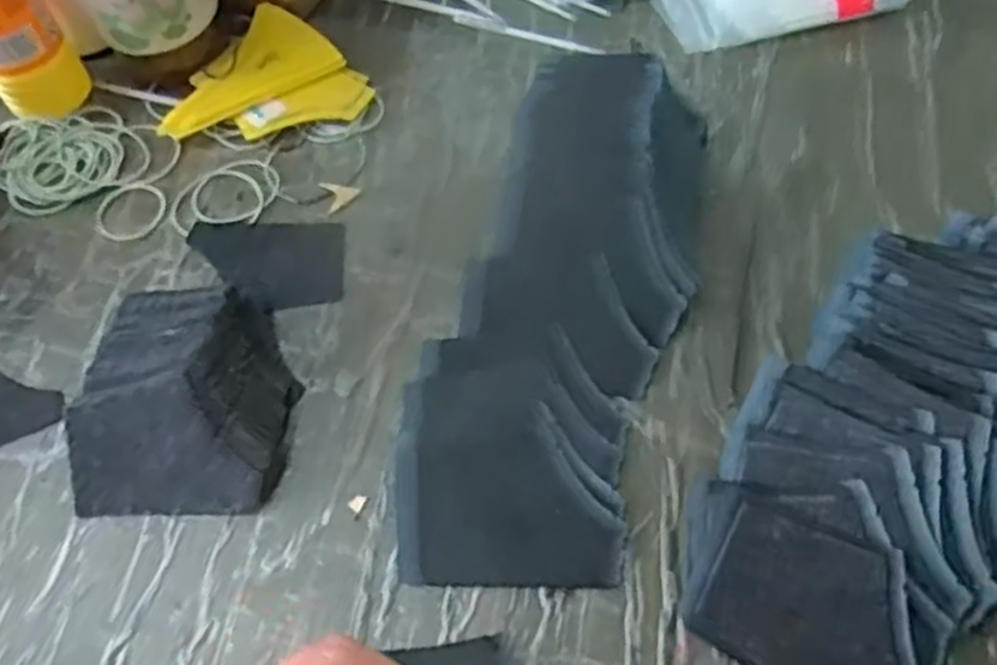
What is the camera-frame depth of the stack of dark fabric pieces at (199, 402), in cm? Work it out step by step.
Opposite edges: (72, 402), (297, 402)
Physical span across the view ~ 11.5 cm
Span in the image = 297 - 72 = 225 px
Focal length ~ 860 px
Distance = focal length * physical span / span in the image = 860 * 11.5 / 225 = 44.0 cm
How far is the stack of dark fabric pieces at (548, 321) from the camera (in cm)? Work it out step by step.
Opposite edges: (629, 53), (483, 588)
Physical span across the view ~ 29.2 cm
Span in the image = sqrt((629 - 483)**2 + (588 - 53)**2) = 555 px
Distance = focal length * physical span / span in the image = 860 * 29.2 / 555 = 45.2 cm
